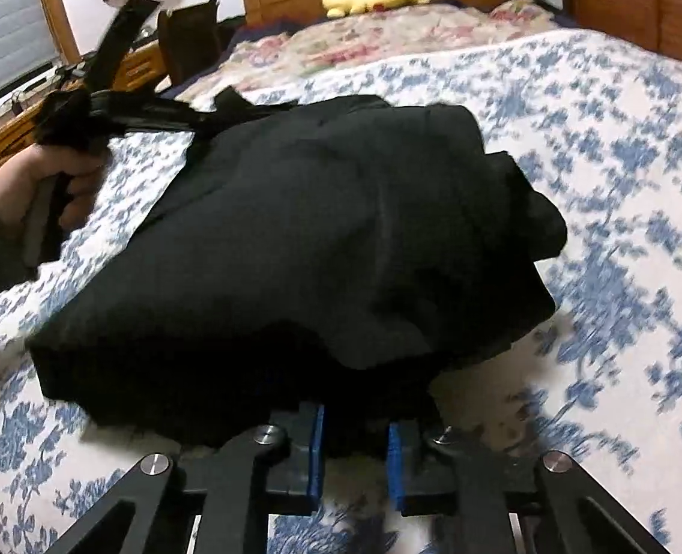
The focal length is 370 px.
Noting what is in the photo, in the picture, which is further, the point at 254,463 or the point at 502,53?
the point at 502,53

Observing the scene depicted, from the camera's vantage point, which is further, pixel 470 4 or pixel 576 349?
pixel 470 4

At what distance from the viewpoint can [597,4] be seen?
71.5 cm

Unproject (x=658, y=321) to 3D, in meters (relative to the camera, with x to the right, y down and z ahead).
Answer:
(0.160, 0.024, 0.136)

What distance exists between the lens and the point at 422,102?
1.397 ft

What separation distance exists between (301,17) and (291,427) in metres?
1.867

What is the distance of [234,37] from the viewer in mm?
1435

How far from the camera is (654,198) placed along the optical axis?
7.67 inches

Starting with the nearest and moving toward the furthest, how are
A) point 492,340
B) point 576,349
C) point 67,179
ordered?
point 492,340, point 576,349, point 67,179

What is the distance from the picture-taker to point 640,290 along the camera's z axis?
15.4cm

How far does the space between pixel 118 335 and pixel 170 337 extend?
2.5 cm

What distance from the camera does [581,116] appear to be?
0.299 metres

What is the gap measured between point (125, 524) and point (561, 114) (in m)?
0.437

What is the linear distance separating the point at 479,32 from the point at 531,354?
968 millimetres

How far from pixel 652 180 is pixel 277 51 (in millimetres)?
1333

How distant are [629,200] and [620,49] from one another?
389 mm

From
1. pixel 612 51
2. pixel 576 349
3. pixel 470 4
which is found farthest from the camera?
pixel 470 4

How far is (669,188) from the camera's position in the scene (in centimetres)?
19.3

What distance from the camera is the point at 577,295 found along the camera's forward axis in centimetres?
17.1

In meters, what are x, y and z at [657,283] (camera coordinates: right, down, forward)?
(0.176, 0.005, 0.152)

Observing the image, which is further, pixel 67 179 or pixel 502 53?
pixel 502 53

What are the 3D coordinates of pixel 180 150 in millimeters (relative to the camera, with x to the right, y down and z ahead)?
(-255, -197, 524)

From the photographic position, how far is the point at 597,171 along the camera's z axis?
23.9 centimetres
